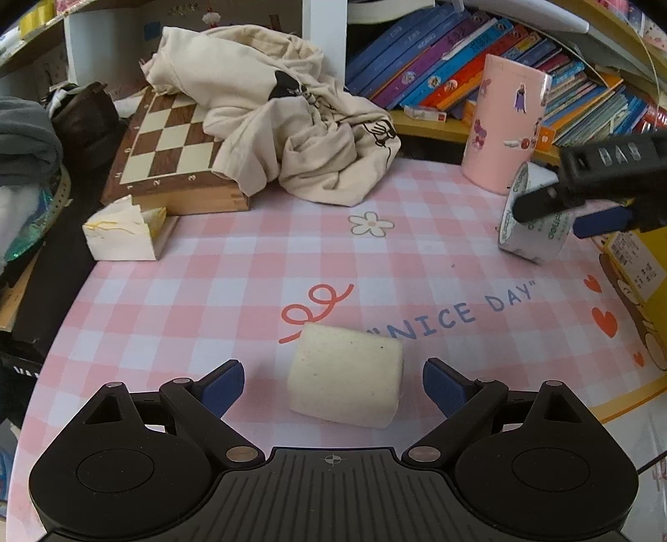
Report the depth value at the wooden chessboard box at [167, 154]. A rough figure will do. around 24 centimetres
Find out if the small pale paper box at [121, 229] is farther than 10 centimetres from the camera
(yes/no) yes
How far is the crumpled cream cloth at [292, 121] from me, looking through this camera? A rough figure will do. around 25 centimetres
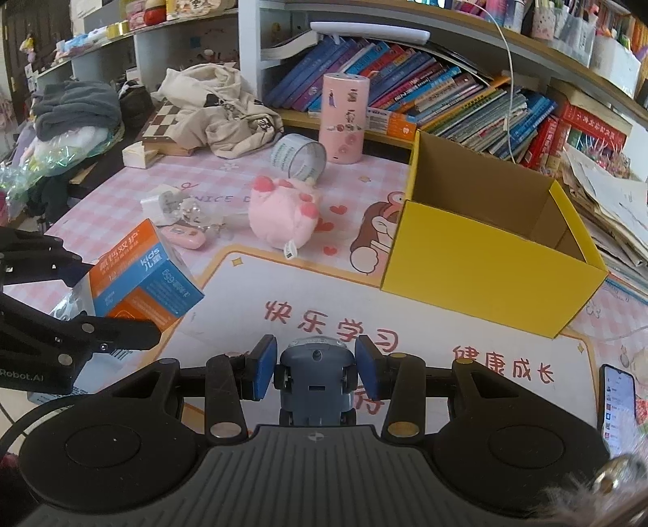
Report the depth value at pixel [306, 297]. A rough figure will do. around 32 centimetres
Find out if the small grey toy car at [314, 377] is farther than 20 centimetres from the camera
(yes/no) no
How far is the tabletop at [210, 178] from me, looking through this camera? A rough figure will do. around 49 centimetres
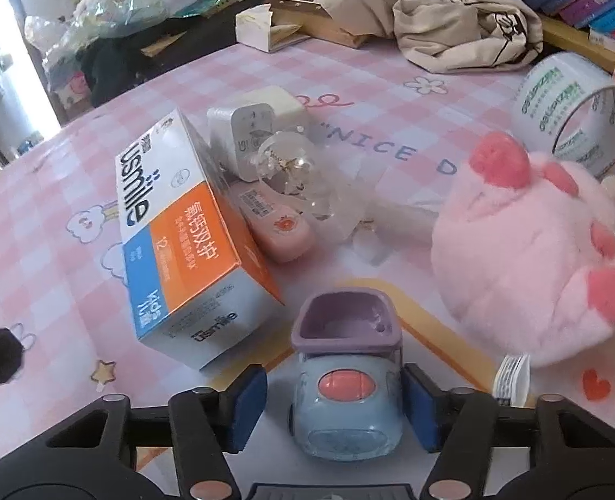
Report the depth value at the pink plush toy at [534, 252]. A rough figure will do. around 12 centimetres
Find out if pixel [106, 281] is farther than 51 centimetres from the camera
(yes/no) no
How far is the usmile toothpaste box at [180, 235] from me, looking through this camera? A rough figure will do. around 16 centimetres
